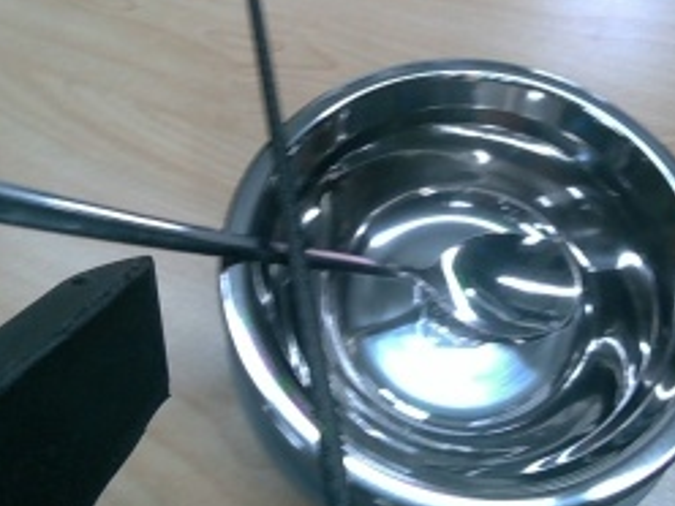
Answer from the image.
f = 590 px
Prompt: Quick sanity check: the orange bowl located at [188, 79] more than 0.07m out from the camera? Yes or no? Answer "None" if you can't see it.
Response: None

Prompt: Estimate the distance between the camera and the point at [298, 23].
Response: 0.270m

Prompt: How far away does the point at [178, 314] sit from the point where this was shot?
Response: 0.206m

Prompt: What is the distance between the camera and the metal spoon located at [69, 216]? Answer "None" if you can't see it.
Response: 0.137m

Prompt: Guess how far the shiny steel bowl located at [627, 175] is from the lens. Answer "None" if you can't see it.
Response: 0.173m

